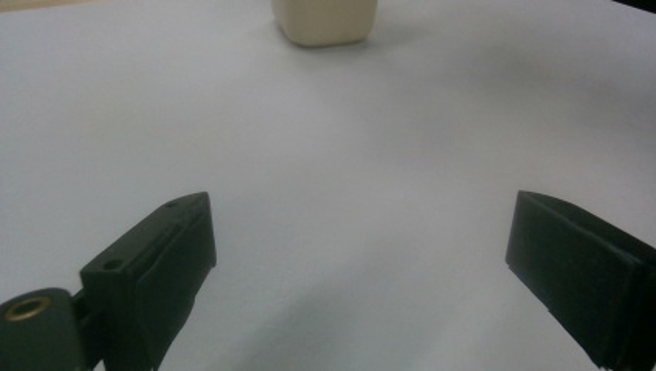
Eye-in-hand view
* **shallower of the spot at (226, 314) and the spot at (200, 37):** The spot at (226, 314).
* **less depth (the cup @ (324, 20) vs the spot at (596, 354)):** The spot at (596, 354).
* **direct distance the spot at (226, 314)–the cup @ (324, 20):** 23.1cm.
